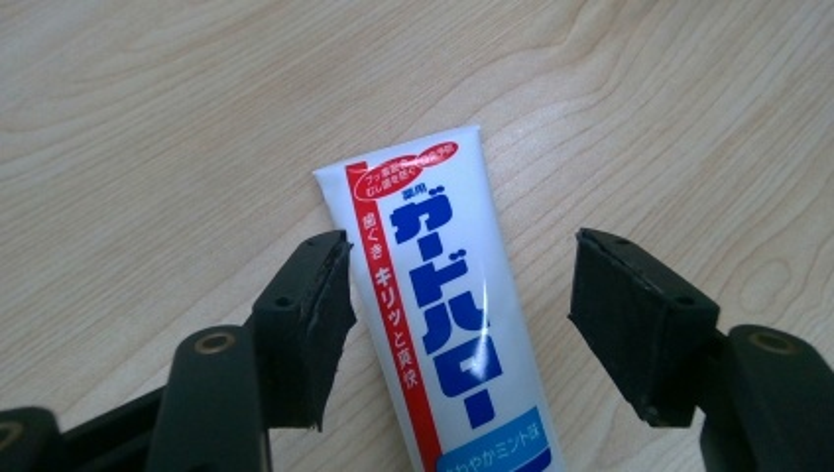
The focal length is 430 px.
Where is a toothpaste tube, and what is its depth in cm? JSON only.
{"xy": [406, 191], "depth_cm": 14.0}
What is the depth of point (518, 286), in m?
0.152
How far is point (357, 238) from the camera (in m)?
0.137
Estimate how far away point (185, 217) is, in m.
0.156
